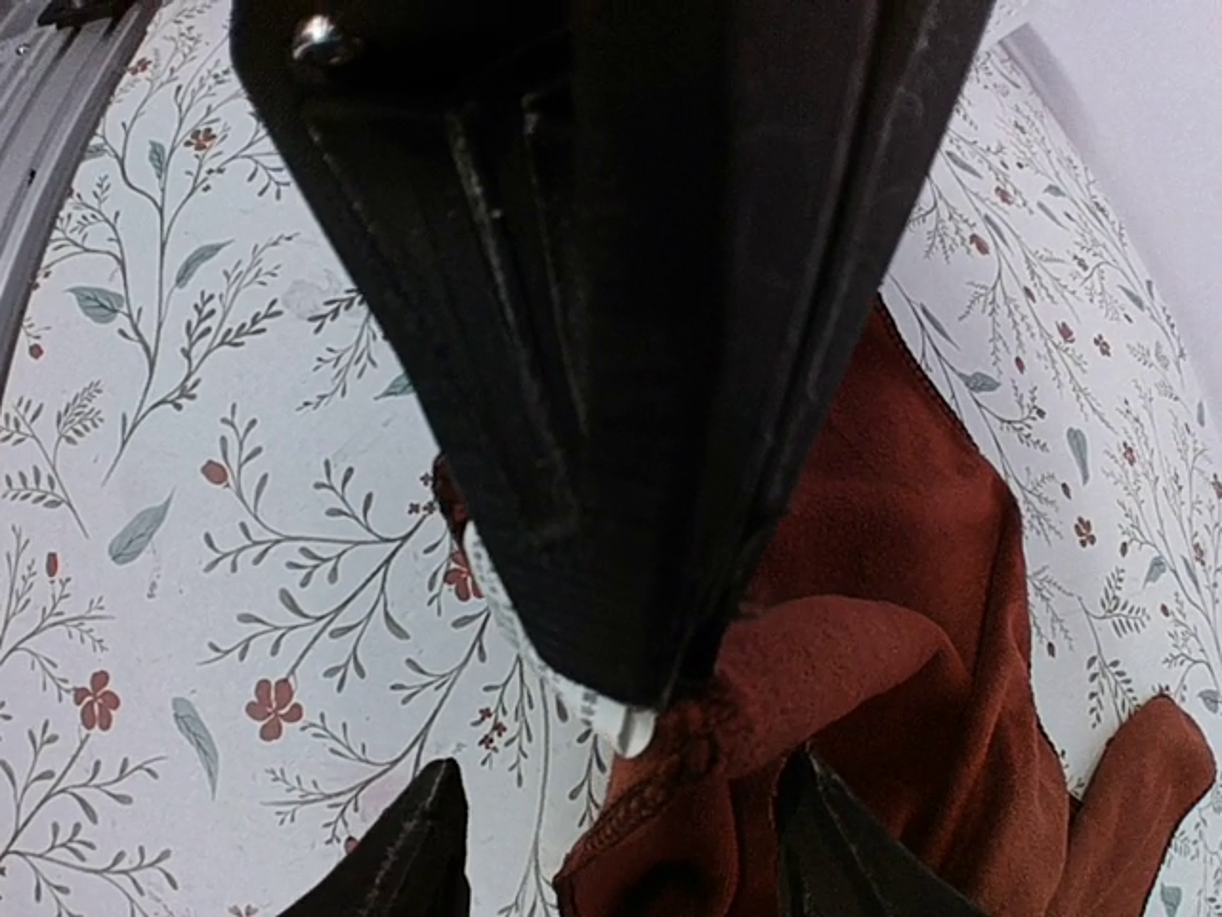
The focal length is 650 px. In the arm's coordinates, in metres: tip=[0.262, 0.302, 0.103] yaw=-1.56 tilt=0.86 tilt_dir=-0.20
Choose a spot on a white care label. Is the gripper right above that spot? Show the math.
White care label: at (625, 726)
Going straight down, the gripper lands at: (546, 752)
Offset right in the picture ≈ -0.010 m (measured parallel to the ground, though from here the point appears right of the landing spot)
Offset up in the picture ≈ 0.011 m
Picture right, in the arm's axes = (cos(yaw), sin(yaw)) = (cos(-1.56), sin(-1.56)) = (0.011, -1.000)
Picture up, in the arm's axes = (-sin(yaw), cos(yaw)) = (1.000, 0.011)
Move = offset right * picture right + offset up * picture up = -0.010 * (0.011, -1.000) + 0.011 * (1.000, 0.011) = (0.011, 0.010) m
New position = tip + move = (0.262, 0.302) + (0.011, 0.010) = (0.273, 0.312) m
Length of the move = sqrt(0.011^2 + 0.010^2) = 0.015 m
Lined up (within 0.02 m)? 0.015 < 0.02, so yes
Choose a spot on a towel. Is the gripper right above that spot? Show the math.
Towel: at (875, 654)
Going straight down, the gripper lands at: (546, 752)
Offset right in the picture ≈ 0.079 m
Offset up in the picture ≈ 0.023 m
Picture right, in the arm's axes = (cos(yaw), sin(yaw)) = (cos(-1.56), sin(-1.56)) = (0.011, -1.000)
Picture up, in the arm's axes = (-sin(yaw), cos(yaw)) = (1.000, 0.011)
Move = offset right * picture right + offset up * picture up = 0.079 * (0.011, -1.000) + 0.023 * (1.000, 0.011) = (0.024, -0.079) m
New position = tip + move = (0.262, 0.302) + (0.024, -0.079) = (0.286, 0.223) m
Length of the move = sqrt(0.024^2 + (-0.079)^2) = 0.083 m
Lined up (within 0.02 m)? 0.083 >= 0.02, so no
